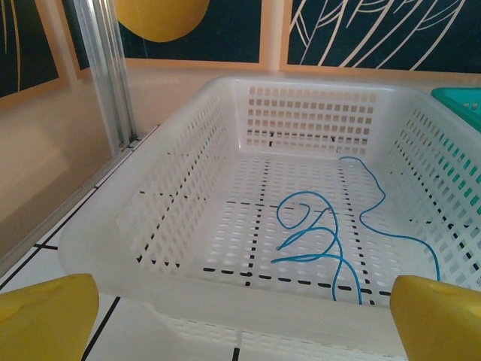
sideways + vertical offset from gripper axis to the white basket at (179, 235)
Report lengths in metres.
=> 0.054m left and 0.084m down
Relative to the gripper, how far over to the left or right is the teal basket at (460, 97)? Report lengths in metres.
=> 0.266m right
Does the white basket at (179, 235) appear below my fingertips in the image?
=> no
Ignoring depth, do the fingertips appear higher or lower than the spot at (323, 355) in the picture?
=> higher
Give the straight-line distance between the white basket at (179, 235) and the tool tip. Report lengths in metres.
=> 0.174m
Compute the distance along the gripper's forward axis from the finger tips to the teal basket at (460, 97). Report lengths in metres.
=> 0.299m
